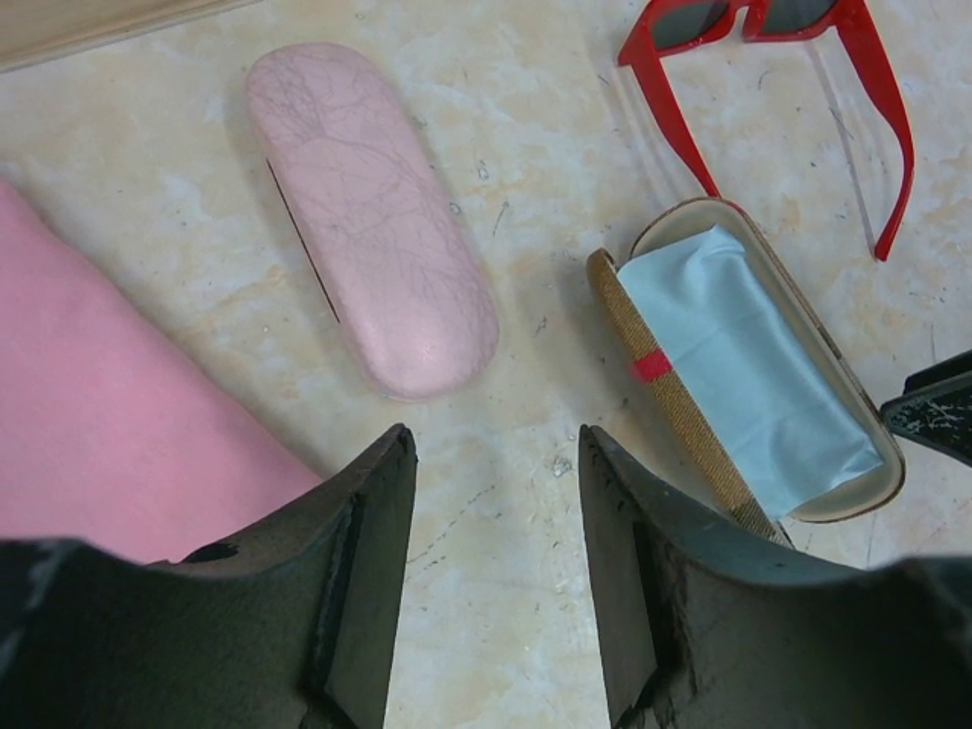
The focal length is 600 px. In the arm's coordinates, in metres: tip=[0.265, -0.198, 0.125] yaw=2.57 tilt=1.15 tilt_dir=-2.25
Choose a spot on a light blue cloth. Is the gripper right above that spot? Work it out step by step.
Light blue cloth: at (778, 418)
Going straight down, the gripper lands at: (438, 477)
Error right in the image ≈ 0.154 m
Error up in the image ≈ 0.027 m
Image right, in the arm's axes = (cos(yaw), sin(yaw)) = (cos(2.57), sin(2.57)) = (-0.841, 0.541)
Image up, in the arm's axes = (-sin(yaw), cos(yaw)) = (-0.541, -0.841)
Move = error right · image right + error up · image up = 0.154 · (-0.841, 0.541) + 0.027 · (-0.541, -0.841) = (-0.144, 0.061) m
New position = tip + move = (0.265, -0.198) + (-0.144, 0.061) = (0.121, -0.137) m
Distance to move = √((-0.144)² + 0.061²) = 0.156 m
Lined up (within 0.02 m)? 0.156 ≥ 0.02, so no
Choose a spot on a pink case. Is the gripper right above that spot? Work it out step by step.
Pink case: at (389, 254)
Going straight down, the gripper lands at: (438, 477)
Error right in the image ≈ -0.027 m
Error up in the image ≈ 0.080 m
Image right, in the arm's axes = (cos(yaw), sin(yaw)) = (cos(2.57), sin(2.57)) = (-0.841, 0.541)
Image up, in the arm's axes = (-sin(yaw), cos(yaw)) = (-0.541, -0.841)
Move = error right · image right + error up · image up = -0.027 · (-0.841, 0.541) + 0.080 · (-0.541, -0.841) = (-0.021, -0.082) m
New position = tip + move = (0.265, -0.198) + (-0.021, -0.082) = (0.244, -0.280) m
Distance to move = √((-0.021)² + (-0.082)²) = 0.085 m
Lined up (within 0.02 m)? 0.085 ≥ 0.02, so no
